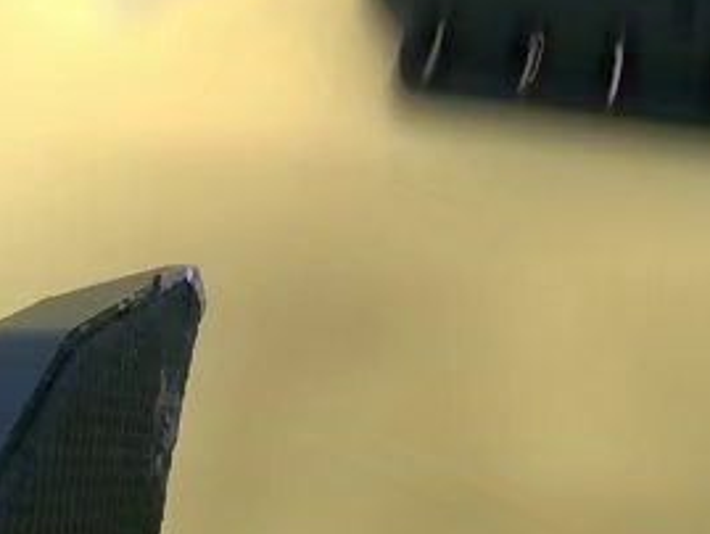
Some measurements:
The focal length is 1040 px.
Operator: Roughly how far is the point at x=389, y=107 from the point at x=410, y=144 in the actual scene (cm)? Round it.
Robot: 1 centimeter.
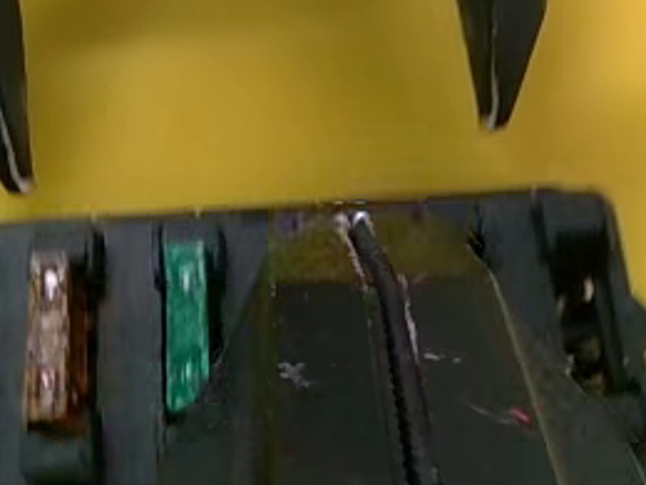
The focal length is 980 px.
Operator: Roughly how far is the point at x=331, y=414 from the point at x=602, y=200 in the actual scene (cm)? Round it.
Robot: 8 centimeters.
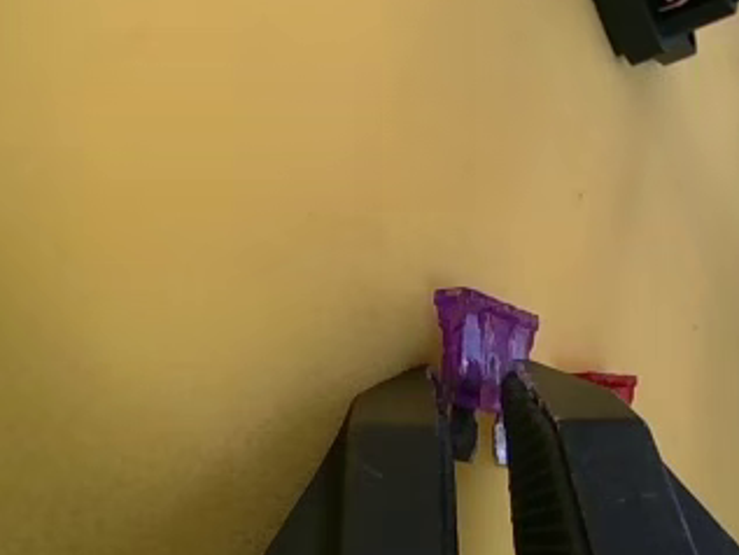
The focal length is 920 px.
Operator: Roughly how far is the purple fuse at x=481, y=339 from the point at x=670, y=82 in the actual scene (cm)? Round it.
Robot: 13 centimeters.
